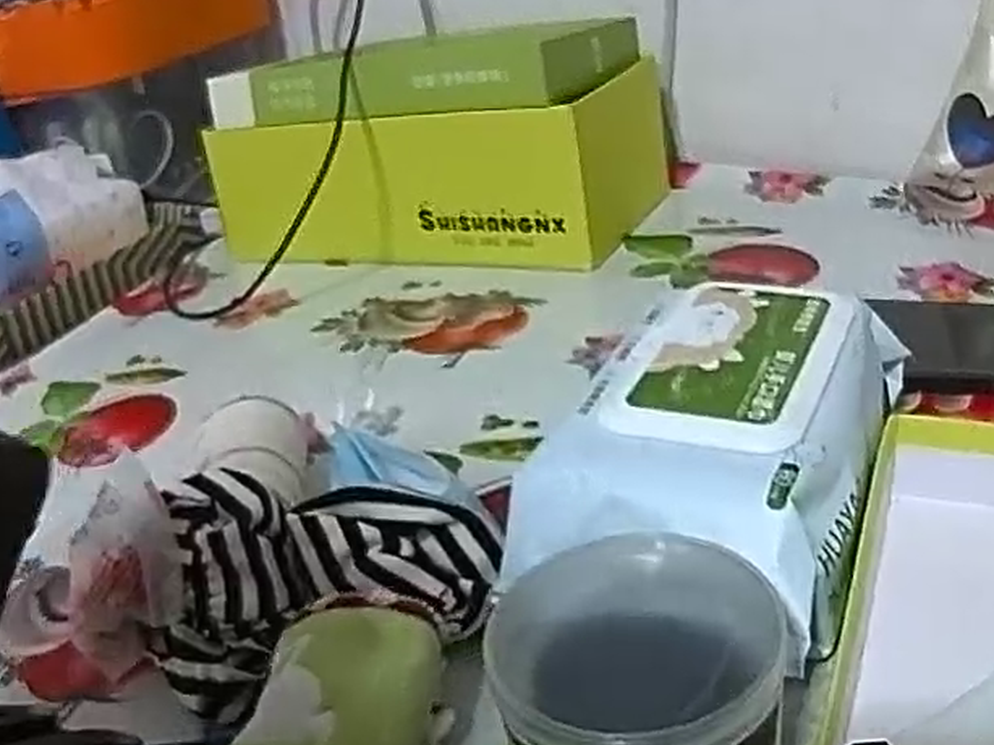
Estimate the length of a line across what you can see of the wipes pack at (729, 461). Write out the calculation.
Actual span: about 9.3 cm
Opposite edges: (565, 421), (864, 494)
Span in the image = sqrt((864 - 565)^2 + (494 - 421)^2) = 308 px
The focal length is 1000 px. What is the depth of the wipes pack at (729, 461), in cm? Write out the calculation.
Distance from the camera = focal length * actual span / span in the image = 1000 * 9.3 / 308 = 30.2 cm
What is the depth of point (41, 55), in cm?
67.0
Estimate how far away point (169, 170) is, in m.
0.76
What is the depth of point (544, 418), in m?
0.42
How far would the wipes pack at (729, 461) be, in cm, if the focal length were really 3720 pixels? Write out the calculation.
Distance from the camera = focal length * actual span / span in the image = 3720 * 9.3 / 308 = 112.3 cm
